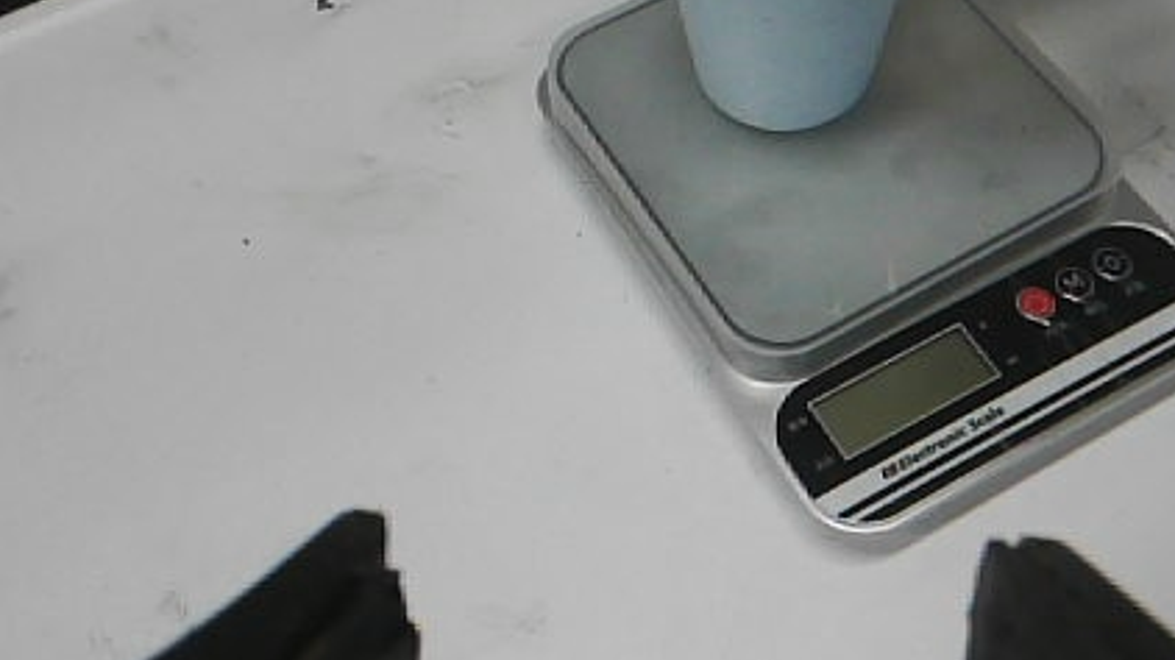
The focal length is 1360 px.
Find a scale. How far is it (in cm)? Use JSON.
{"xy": [928, 285], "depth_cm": 39.9}
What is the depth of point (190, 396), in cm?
42.6
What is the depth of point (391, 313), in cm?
44.0
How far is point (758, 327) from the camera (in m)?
0.39
